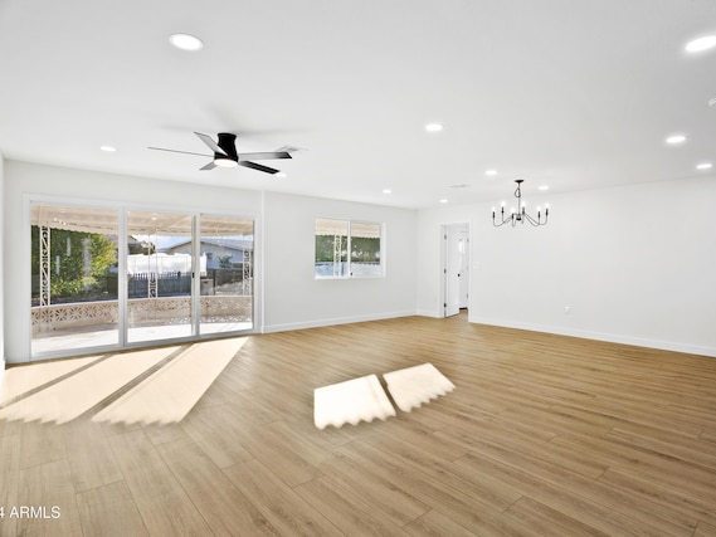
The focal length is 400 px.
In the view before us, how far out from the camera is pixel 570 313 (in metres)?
6.79

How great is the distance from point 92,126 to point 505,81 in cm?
363

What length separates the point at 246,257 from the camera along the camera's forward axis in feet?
22.9

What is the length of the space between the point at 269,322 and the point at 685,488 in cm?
598

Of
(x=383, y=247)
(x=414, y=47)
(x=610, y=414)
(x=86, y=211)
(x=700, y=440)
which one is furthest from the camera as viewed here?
(x=383, y=247)

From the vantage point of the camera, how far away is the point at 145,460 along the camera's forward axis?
2627 mm

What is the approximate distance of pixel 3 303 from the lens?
4.90 metres

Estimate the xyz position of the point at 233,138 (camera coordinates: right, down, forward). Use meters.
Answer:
(-1.21, -1.27, 3.91)

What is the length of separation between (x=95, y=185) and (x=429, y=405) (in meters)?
5.33

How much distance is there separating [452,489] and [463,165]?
3850mm

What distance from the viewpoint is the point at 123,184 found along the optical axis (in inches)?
229

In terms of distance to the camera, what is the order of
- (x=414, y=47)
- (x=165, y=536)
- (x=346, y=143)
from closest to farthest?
(x=165, y=536)
(x=414, y=47)
(x=346, y=143)

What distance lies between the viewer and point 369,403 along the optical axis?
3.64 metres

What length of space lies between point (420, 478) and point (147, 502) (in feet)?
5.00

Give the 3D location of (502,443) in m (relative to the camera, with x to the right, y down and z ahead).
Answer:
(1.05, 1.26, 2.81)

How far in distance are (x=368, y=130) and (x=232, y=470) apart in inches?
118

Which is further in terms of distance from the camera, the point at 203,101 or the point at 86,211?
the point at 86,211

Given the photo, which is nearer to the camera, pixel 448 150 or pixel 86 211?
pixel 448 150

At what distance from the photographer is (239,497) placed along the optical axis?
2.20m

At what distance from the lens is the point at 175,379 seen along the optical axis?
4384 millimetres

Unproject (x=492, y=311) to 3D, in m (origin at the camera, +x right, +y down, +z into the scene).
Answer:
(2.76, 0.87, 7.97)

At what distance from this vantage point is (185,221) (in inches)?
253

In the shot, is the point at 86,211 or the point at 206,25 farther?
the point at 86,211
